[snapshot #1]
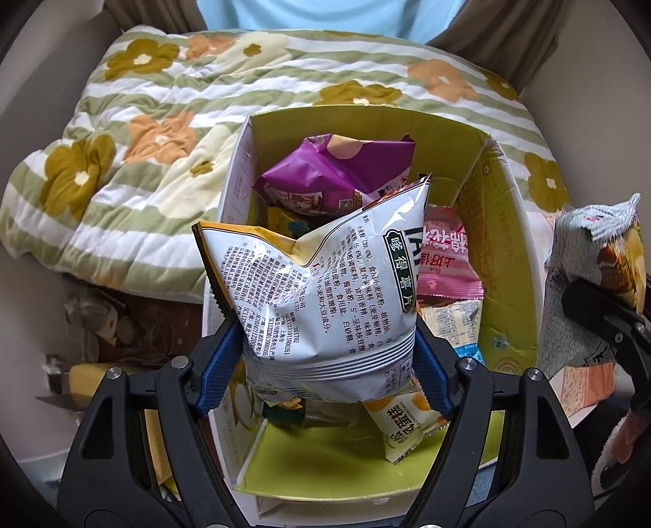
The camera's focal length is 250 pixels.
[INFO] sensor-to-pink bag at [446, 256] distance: 21.6 centimeters
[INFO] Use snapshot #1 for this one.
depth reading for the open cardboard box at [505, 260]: 19.7 centimeters
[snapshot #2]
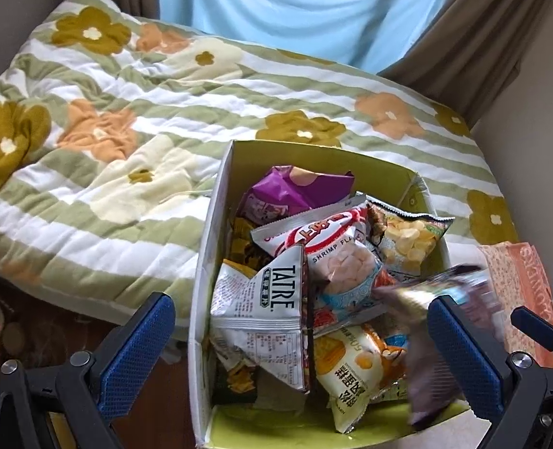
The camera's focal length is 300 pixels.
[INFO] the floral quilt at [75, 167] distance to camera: 58.5 centimeters
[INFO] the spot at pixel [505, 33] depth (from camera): 86.8 centimeters
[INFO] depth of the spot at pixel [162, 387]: 81.7 centimeters
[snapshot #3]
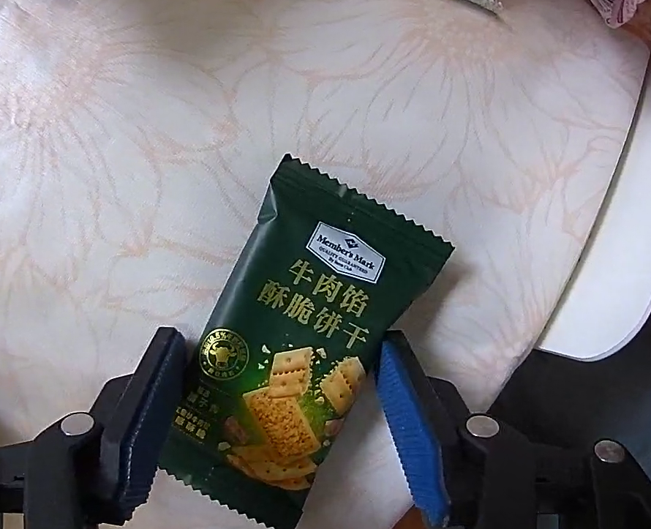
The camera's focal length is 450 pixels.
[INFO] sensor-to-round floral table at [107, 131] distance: 11.8 centimeters
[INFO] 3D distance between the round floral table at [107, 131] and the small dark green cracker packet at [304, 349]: 8.5 centimeters
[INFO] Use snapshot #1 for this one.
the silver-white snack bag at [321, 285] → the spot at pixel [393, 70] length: 91.9 centimeters
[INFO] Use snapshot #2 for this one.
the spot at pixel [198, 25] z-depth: 122.5 centimeters
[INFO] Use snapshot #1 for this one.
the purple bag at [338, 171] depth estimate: 17.3 centimeters
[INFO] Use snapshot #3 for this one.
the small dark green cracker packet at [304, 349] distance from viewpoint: 10.7 centimeters
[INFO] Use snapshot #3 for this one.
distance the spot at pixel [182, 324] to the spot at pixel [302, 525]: 7.0 centimeters
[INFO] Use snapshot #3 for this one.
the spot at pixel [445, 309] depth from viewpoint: 12.5 centimeters
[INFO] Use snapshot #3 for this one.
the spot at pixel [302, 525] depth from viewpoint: 11.9 centimeters
